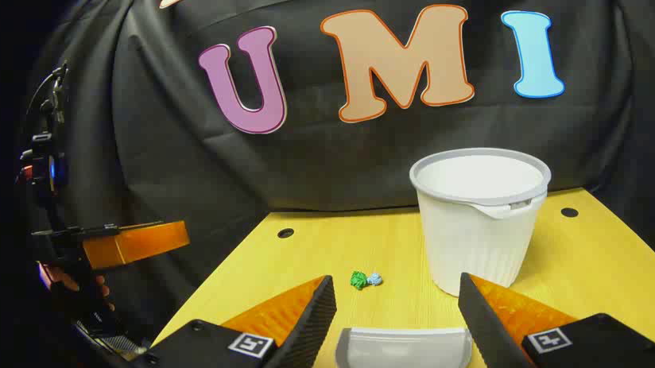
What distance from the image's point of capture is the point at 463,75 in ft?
1.505

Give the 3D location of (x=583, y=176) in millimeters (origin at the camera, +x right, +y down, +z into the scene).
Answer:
(775, -13, 488)

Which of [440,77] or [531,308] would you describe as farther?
[440,77]

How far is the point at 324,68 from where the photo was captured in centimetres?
52.9

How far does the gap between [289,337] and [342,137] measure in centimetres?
57.1

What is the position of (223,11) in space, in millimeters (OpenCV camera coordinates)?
(-314, -479, 474)

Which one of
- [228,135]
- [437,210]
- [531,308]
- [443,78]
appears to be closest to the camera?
[531,308]

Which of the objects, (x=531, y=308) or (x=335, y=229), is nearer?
(x=531, y=308)

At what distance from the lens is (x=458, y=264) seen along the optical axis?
330mm

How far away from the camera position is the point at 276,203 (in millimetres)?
784

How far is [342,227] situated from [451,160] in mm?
393

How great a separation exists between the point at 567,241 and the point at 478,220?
375 millimetres

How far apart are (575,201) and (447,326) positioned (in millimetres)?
593

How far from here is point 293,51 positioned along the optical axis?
1.695 ft

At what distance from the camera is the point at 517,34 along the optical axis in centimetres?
35.9

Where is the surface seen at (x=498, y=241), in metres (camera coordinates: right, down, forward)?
(0.223, 0.093, 0.277)

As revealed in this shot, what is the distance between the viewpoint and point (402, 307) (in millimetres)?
401

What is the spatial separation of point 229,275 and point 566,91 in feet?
3.365

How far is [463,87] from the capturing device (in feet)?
1.552

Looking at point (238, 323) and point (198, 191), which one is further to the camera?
point (198, 191)

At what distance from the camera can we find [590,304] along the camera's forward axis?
0.212 metres

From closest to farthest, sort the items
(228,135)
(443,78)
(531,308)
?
(531,308), (443,78), (228,135)

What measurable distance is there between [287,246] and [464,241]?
0.485 meters
